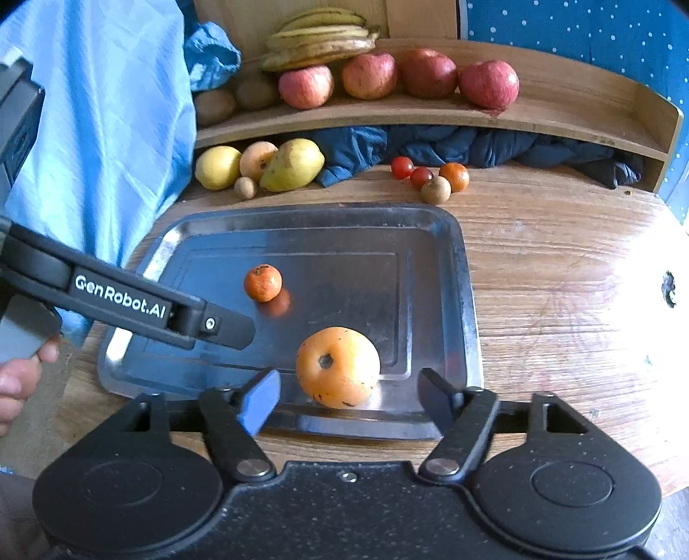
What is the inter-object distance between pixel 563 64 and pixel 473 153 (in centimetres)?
20.7

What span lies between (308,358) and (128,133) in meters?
0.348

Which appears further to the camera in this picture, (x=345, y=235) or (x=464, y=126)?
(x=464, y=126)

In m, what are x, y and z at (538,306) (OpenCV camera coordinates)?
(0.143, 0.006, 0.212)

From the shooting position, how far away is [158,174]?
317mm

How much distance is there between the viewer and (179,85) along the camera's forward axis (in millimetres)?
281

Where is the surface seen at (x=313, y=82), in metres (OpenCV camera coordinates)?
(-0.038, -0.235, 0.290)

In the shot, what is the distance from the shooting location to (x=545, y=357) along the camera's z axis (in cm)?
18.9

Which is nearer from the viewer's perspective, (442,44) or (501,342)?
(501,342)

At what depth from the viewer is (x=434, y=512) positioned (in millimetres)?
44

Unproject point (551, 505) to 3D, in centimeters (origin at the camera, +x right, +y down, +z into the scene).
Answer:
(3.6, 3.6, 3.9)

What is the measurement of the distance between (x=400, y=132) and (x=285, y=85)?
0.139 meters

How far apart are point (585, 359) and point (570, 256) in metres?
0.102

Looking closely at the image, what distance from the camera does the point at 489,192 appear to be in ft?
0.977

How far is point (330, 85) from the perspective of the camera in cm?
30.7

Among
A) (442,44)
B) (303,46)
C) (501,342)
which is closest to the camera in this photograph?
(501,342)

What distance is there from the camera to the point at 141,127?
0.284 meters

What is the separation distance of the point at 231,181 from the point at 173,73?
0.166m

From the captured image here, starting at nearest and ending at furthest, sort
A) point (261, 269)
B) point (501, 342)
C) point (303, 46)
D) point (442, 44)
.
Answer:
point (501, 342)
point (261, 269)
point (303, 46)
point (442, 44)

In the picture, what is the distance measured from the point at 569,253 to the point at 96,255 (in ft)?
1.522

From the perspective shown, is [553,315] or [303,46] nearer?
[553,315]

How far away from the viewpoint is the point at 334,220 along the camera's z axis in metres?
0.286

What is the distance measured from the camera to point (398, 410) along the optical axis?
183mm
